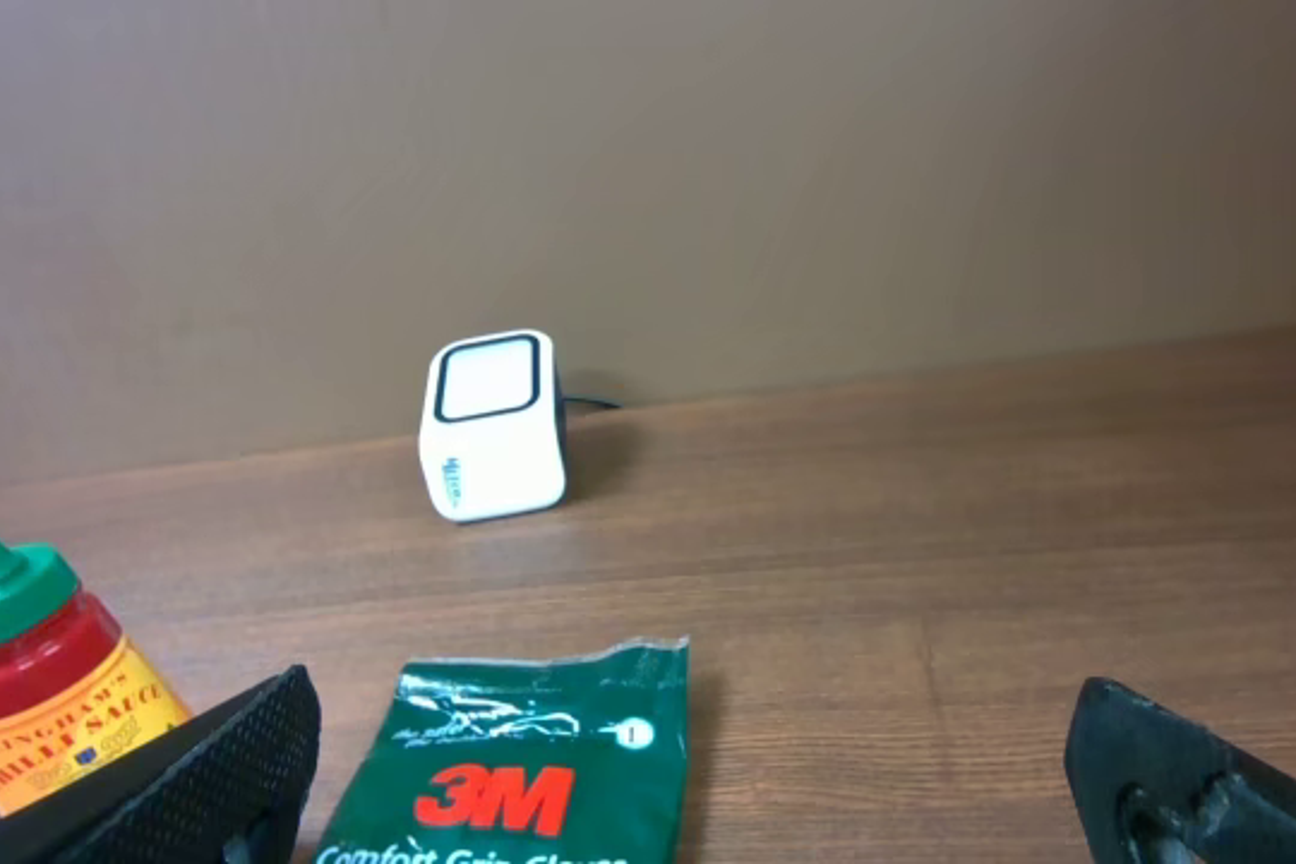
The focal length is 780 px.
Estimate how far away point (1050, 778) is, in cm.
28.3
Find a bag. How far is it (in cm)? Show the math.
Location: (522, 769)
Endpoints: (370, 752), (685, 752)
Span in pixels = 685 - 370 = 315 px
Actual span ~ 13.1 cm
Depth = focal length * actual span / span in pixels = 780 * 13.1 / 315 = 32.4 cm
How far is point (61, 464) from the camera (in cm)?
70.0
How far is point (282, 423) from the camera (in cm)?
67.2
